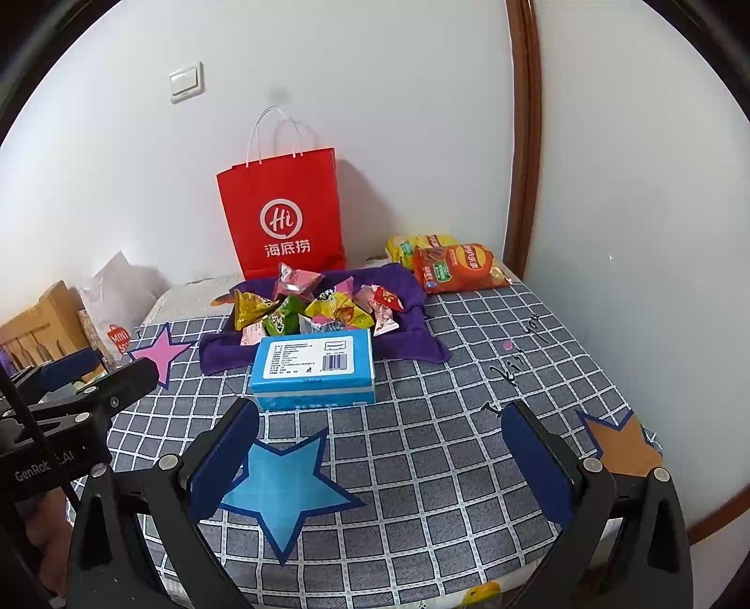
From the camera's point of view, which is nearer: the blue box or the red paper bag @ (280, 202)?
the blue box
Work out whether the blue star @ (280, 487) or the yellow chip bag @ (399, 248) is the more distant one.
the yellow chip bag
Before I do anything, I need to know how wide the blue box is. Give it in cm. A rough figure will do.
10 centimetres
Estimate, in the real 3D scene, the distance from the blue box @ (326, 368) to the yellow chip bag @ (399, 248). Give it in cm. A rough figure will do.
36 centimetres
